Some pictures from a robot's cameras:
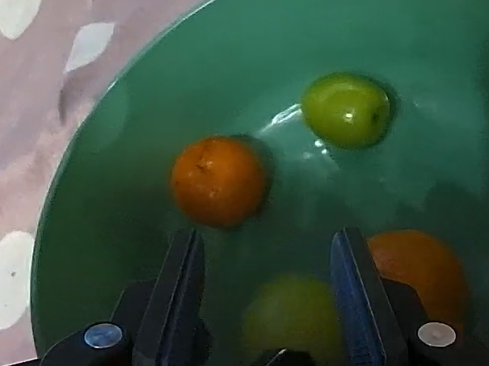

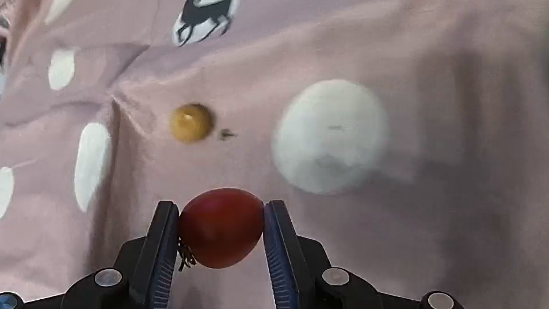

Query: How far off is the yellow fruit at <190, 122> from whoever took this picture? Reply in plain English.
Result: That's 23.7 cm.
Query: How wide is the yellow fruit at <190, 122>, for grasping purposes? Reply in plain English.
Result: I'd say 3.2 cm.
